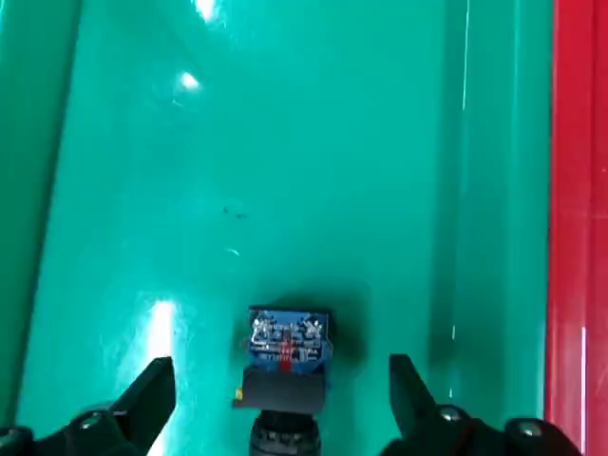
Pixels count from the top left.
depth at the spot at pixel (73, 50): 21 cm
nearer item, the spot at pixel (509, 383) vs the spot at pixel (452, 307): The spot at pixel (509, 383)
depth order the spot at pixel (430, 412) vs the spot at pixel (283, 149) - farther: The spot at pixel (283, 149)
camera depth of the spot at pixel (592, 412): 15 cm
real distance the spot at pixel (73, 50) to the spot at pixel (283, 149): 14 cm
